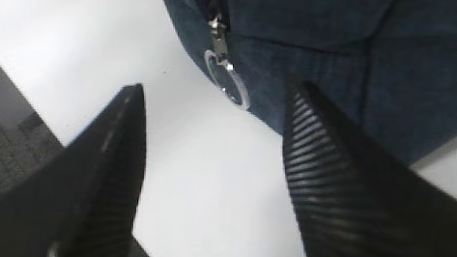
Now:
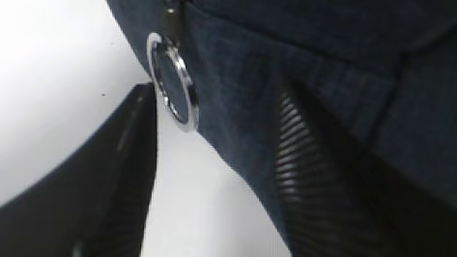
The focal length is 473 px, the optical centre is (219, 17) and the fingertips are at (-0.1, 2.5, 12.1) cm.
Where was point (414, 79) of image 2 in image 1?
[377, 53]
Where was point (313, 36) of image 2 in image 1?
[307, 40]
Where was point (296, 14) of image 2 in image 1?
[294, 29]
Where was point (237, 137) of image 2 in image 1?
[279, 108]
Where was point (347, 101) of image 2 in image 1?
[341, 77]
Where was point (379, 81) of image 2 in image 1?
[357, 58]
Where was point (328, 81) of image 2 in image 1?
[327, 68]
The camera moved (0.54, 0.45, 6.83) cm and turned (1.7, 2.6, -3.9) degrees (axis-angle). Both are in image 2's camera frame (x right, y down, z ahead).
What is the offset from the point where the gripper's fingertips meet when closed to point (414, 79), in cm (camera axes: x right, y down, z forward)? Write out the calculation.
In image 1: (377, 53)
Lens distortion: small
Without the rotation = (377, 53) rotated by (-1.7, -2.6, 3.9) degrees = (351, 76)
Parallax in x = 351 - 414 = -63 px
Pixels from centre = 351 - 219 = 132 px
Depth = (focal length * move right - pixels from centre * move ahead) / parallax = (473 * 0.54 - 132 * 6.83) / (-63) = (255.42 - 901.56) / (-63) = -646.14 / (-63) = 10.3 cm
Right of the camera = (x - centre x) * depth / focal length = (414 - 219) * 10.3 / 473 = 4.2 cm
Down from the camera = (y - centre y) * depth / focal length = (79 - 17) * 10.3 / 473 = 1.4 cm
From the fingertips = (right, down, depth) - fingertips = (4.2, 1.4, 10.3) - (-0.1, 2.5, 12.1) = (4.3, -1.1, -1.8) cm
Between the fingers? no
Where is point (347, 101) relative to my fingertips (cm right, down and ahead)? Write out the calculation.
In image 1: (341, 77)
Lens distortion: small
Without the rotation = (341, 77) rotated by (-1.7, -2.6, 3.9) degrees = (314, 98)
Parallax in x = 314 - 347 = -33 px
Pixels from centre = 314 - 219 = 95 px
Depth = (focal length * move right - pixels from centre * move ahead) / parallax = (473 * 0.54 - 95 * 6.83) / (-33) = (255.42 - 648.85) / (-33) = -393.43 / (-33) = 11.9 cm
Right of the camera = (x - centre x) * depth / focal length = (347 - 219) * 11.9 / 473 = 3.2 cm
Down from the camera = (y - centre y) * depth / focal length = (101 - 17) * 11.9 / 473 = 2.1 cm
From the fingertips = (right, down, depth) - fingertips = (3.2, 2.1, 11.9) - (-0.1, 2.5, 12.1) = (3.3, -0.4, -0.2) cm
Between the fingers? maybe
